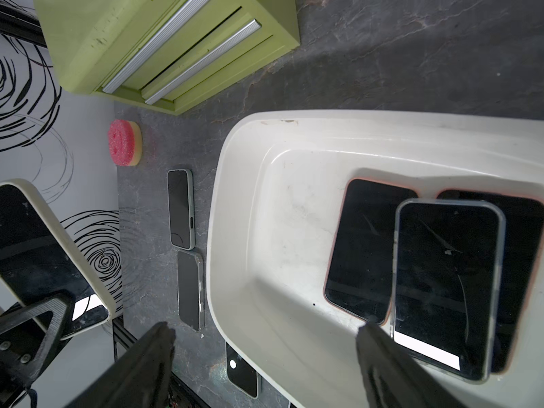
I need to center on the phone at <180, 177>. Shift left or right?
left

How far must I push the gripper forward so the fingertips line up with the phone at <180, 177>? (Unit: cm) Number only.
36.0

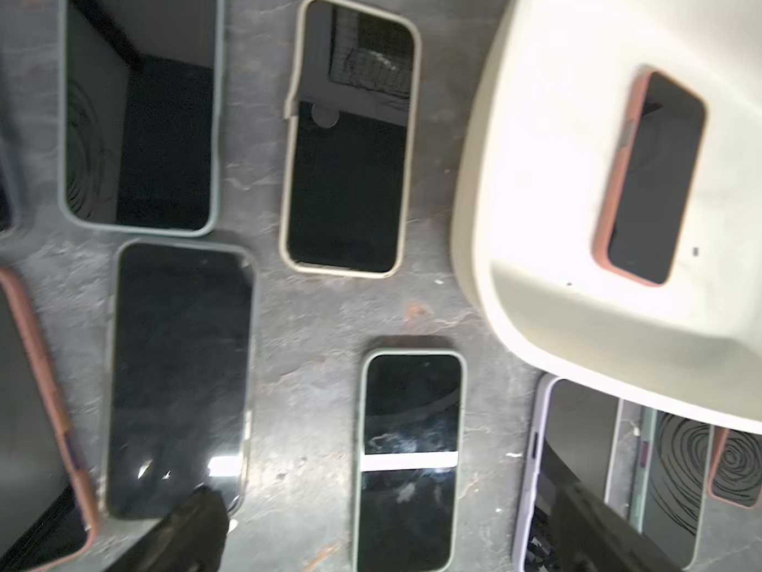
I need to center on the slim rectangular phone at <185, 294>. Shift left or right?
left

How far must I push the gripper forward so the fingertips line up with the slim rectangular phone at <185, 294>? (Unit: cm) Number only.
12.1

